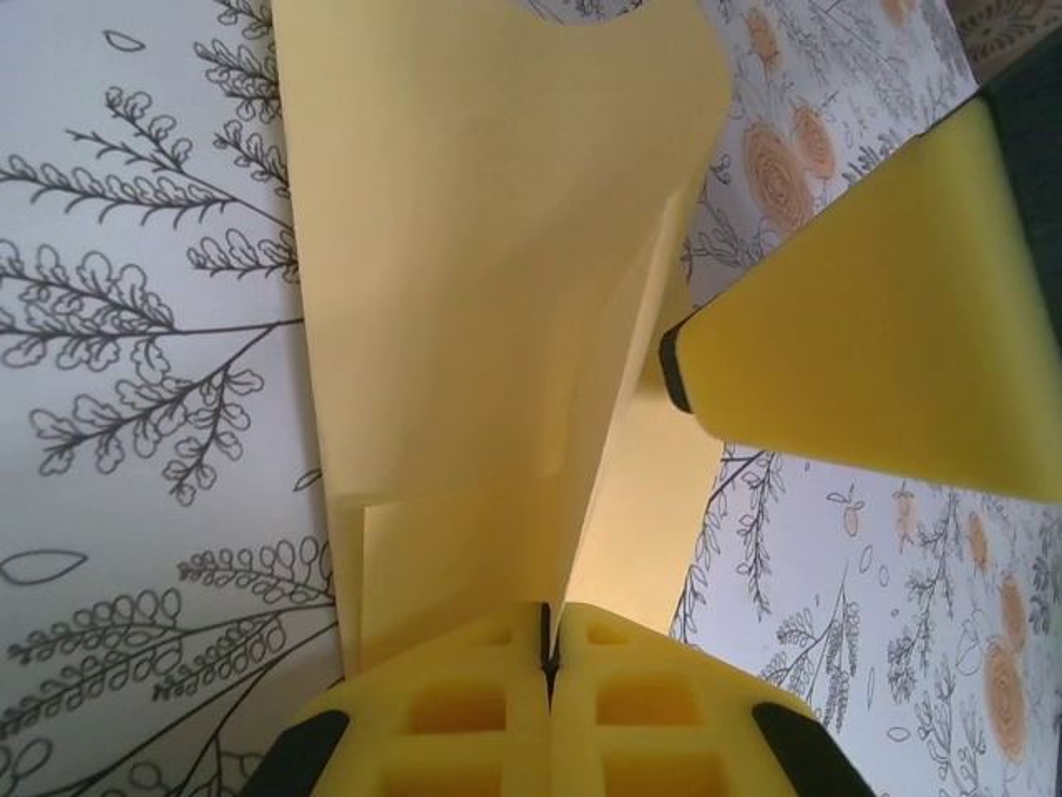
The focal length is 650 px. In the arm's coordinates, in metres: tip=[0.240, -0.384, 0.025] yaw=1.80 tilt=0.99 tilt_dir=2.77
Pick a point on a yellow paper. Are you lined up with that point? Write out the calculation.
Yellow paper: pixel (500, 161)
Spot straight below the gripper: (509, 634)
Error right in the image: about -0.006 m
Error up in the image: about 0.081 m
Image right, in the arm's axes = (cos(yaw), sin(yaw)) = (cos(1.80), sin(1.80)) = (-0.227, 0.974)
Image up, in the arm's axes = (-sin(yaw), cos(yaw)) = (-0.974, -0.227)
Move = error right * image right + error up * image up = -0.006 * (-0.227, 0.974) + 0.081 * (-0.974, -0.227) = (-0.078, -0.024) m
Goal = tip + move = (0.240, -0.384) + (-0.078, -0.024) = (0.162, -0.408) m
Distance to move = sqrt((-0.078)^2 + (-0.024)^2) = 0.082 m
Lined up (within 0.02 m)? 0.082 >= 0.02, so no
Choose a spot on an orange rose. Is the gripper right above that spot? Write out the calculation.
Orange rose: pixel (813, 141)
Spot straight below the gripper: (509, 634)
Error right in the image: about 0.129 m
Error up in the image: about 0.156 m
Image right, in the arm's axes = (cos(yaw), sin(yaw)) = (cos(1.80), sin(1.80)) = (-0.227, 0.974)
Image up, in the arm's axes = (-sin(yaw), cos(yaw)) = (-0.974, -0.227)
Move = error right * image right + error up * image up = 0.129 * (-0.227, 0.974) + 0.156 * (-0.974, -0.227) = (-0.181, 0.090) m
Goal = tip + move = (0.240, -0.384) + (-0.181, 0.090) = (0.059, -0.294) m
Distance to move = sqrt((-0.181)^2 + 0.090^2) = 0.202 m
Lined up (within 0.02 m)? 0.202 >= 0.02, so no
